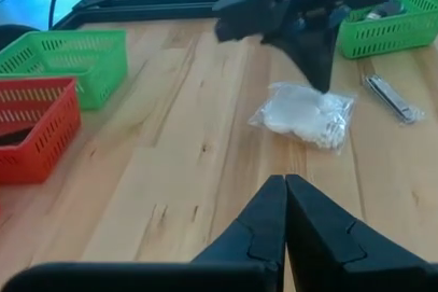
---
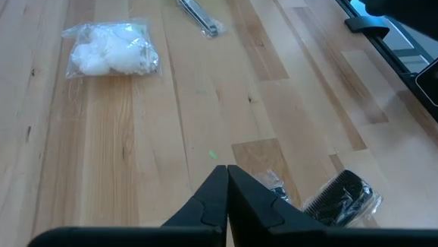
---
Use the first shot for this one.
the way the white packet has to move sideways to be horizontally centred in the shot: left.
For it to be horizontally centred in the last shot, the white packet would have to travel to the right.
